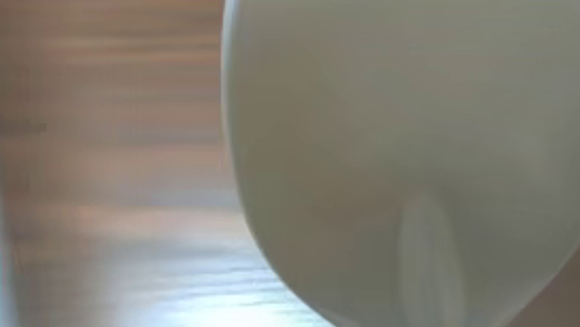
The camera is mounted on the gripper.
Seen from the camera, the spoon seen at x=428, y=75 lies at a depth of 117 mm.
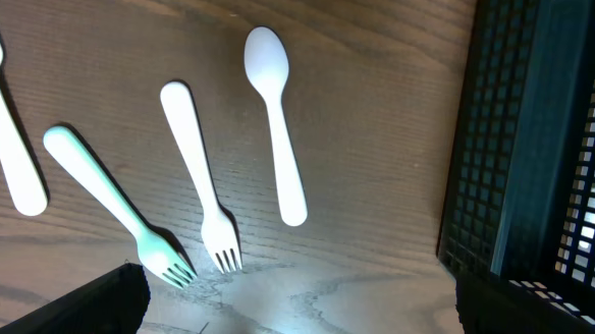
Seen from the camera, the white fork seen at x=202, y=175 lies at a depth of 267 mm.
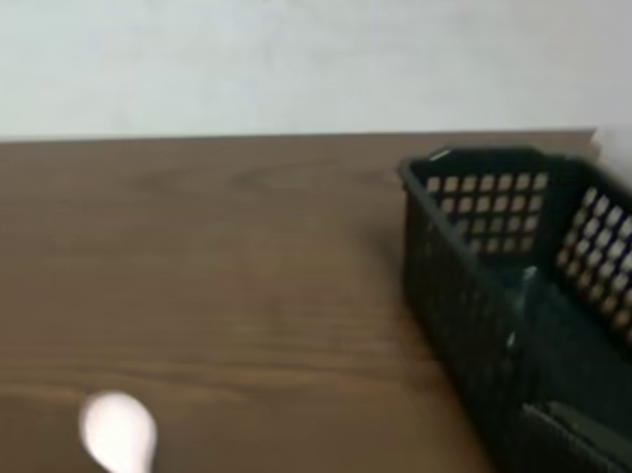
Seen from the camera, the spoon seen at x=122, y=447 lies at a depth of 281 mm.
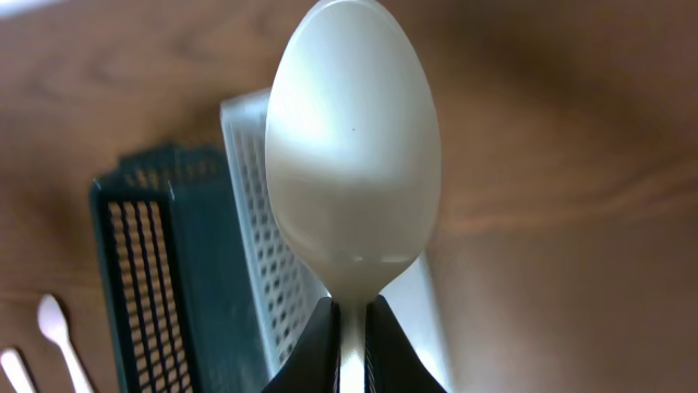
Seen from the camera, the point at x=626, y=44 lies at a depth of 295 mm.
